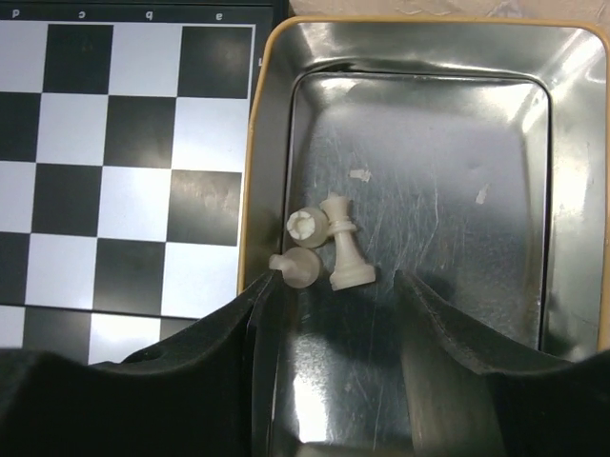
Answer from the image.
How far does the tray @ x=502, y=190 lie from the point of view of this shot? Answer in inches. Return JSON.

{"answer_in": 6.8}

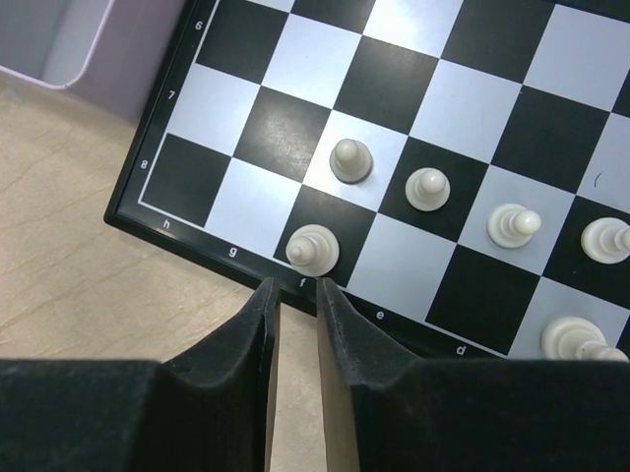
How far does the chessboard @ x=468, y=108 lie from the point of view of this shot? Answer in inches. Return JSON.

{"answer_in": 6.3}

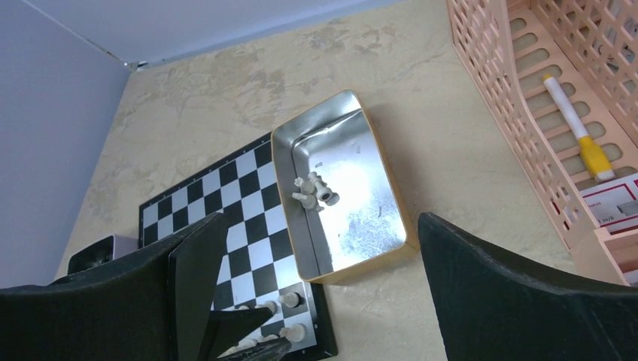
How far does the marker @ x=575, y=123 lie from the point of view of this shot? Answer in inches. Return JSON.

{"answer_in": 11.1}

